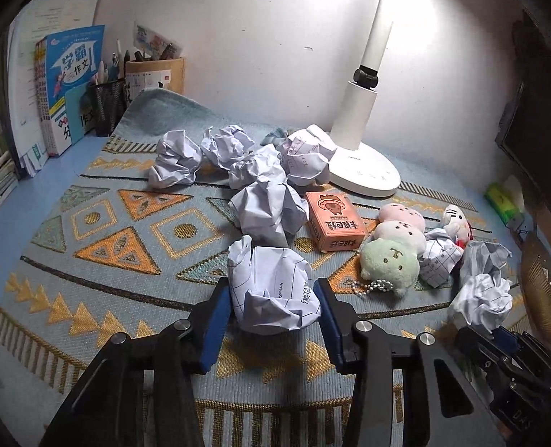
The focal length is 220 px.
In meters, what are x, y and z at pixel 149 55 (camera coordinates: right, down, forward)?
(-0.188, -0.255, 0.219)

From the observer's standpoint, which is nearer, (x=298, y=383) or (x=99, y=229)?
(x=298, y=383)

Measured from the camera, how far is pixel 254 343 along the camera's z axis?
0.12m

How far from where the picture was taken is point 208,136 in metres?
0.20

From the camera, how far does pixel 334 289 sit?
154 mm

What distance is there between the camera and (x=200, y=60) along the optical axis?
26.7cm

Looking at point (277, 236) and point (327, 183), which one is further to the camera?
point (327, 183)

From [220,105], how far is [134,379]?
0.37m

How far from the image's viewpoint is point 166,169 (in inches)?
7.28

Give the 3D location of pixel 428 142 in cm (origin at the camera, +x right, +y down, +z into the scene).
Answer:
(31.8, -16.9, 35.8)

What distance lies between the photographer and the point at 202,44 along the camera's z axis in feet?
0.81

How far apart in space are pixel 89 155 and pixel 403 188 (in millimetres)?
468

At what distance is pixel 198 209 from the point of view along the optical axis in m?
0.19

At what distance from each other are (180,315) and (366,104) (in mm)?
319

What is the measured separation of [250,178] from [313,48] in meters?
0.26

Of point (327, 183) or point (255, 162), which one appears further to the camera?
point (327, 183)

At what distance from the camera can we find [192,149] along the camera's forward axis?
195 millimetres

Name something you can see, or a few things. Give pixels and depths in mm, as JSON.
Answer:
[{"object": "pen holder", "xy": [108, 105], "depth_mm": 243}, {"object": "crumpled white paper ball", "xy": [270, 278], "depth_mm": 106}, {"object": "pink plush", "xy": [400, 213], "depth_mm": 193}, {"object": "orange box", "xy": [335, 224], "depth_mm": 176}, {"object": "patterned mat", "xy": [105, 238], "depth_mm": 144}, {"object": "green plush", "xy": [389, 263], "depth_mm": 146}]
